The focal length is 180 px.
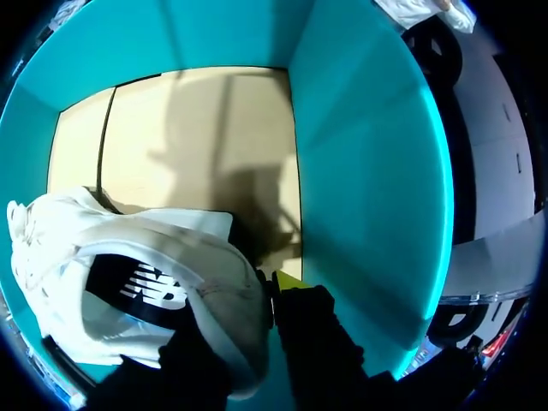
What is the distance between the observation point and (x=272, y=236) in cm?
16.2

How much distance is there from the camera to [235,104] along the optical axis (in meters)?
0.16

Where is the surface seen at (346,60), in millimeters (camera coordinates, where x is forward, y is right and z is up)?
(70, 44, 80)

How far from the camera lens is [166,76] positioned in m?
0.14

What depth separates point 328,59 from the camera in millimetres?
86

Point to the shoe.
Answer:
(172, 275)

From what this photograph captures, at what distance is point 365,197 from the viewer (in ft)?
0.26

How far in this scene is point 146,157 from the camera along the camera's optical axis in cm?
14.2

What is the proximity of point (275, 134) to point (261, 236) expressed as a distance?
0.312ft

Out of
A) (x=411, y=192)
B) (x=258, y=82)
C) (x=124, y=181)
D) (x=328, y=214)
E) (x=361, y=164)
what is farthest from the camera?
(x=258, y=82)

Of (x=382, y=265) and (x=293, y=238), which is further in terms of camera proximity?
(x=293, y=238)

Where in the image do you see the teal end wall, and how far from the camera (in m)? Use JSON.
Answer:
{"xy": [368, 172], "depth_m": 0.074}

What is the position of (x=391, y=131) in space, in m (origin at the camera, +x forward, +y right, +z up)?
(0.055, 0.050, 0.029)

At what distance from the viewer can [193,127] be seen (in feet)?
0.49

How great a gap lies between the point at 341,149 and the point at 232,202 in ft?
0.33

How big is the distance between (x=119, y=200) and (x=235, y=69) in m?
0.18

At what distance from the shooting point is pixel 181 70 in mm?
144

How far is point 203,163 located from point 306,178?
9.1 centimetres
